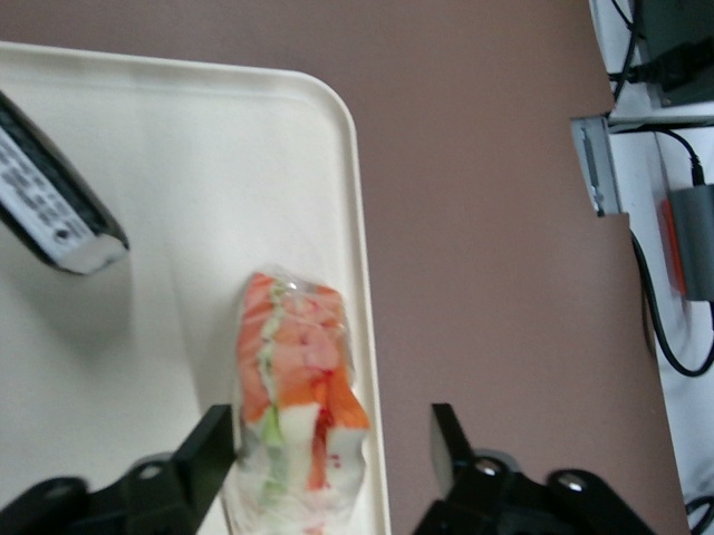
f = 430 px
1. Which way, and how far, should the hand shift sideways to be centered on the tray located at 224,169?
Left by 0.064 metres.
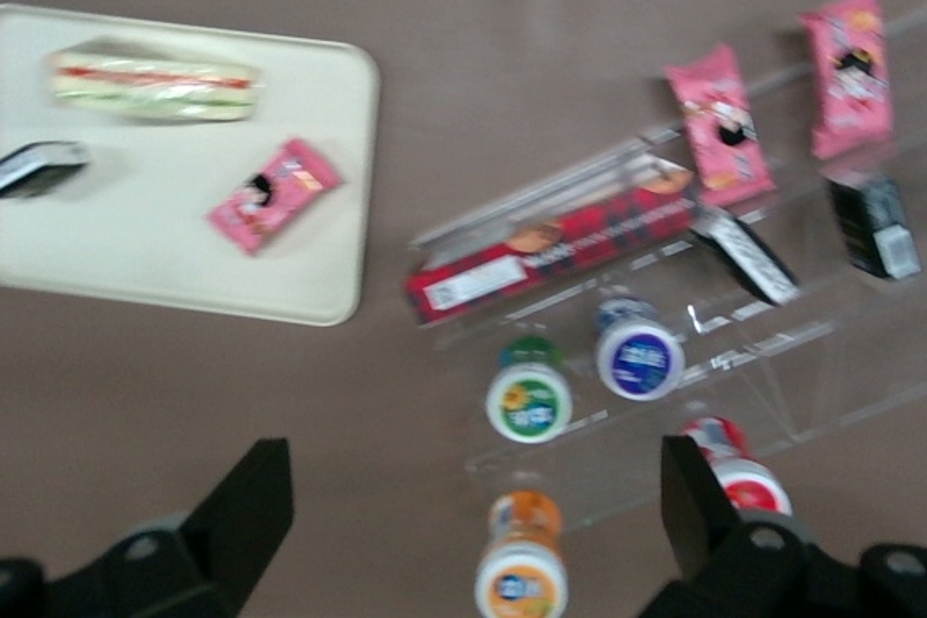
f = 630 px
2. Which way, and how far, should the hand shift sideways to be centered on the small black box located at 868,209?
Right by 0.251 metres.
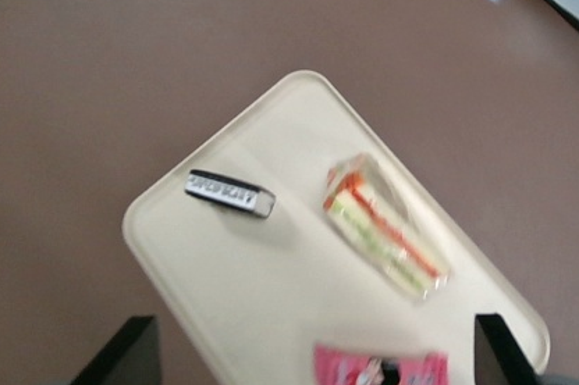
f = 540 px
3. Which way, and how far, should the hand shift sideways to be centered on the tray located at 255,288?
Left by 0.092 metres.
